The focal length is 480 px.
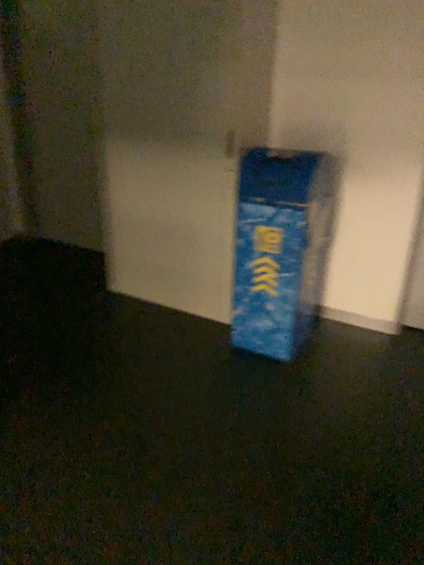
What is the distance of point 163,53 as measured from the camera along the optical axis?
2562mm

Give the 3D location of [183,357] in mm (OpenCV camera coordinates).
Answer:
(-152, 443, 2594)

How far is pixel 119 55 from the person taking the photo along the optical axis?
2713mm

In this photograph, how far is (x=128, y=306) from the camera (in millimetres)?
3129

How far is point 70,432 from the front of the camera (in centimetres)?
202

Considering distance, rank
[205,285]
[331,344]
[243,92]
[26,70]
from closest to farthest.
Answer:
[243,92]
[331,344]
[205,285]
[26,70]

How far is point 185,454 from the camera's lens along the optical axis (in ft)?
6.29

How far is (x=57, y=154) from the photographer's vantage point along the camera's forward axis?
3.97 metres

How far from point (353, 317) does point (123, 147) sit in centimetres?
177

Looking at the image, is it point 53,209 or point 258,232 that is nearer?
point 258,232

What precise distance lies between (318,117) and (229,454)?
1.87 m

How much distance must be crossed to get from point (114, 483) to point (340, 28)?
7.92ft

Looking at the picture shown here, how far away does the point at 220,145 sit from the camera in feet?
8.52

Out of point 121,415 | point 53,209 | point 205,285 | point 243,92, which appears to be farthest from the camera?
point 53,209

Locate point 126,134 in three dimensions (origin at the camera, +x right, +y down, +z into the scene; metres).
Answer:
(-0.51, -0.85, 2.87)

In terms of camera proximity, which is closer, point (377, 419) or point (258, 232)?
point (377, 419)

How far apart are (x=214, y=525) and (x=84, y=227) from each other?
299 centimetres

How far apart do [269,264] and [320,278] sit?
478 millimetres

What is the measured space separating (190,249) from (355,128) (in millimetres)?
1169

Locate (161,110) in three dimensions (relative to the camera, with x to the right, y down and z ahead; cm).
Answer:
(-28, -94, 269)

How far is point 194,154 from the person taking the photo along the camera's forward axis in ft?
8.82

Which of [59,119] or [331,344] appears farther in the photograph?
[59,119]

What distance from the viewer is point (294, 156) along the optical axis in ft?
7.45
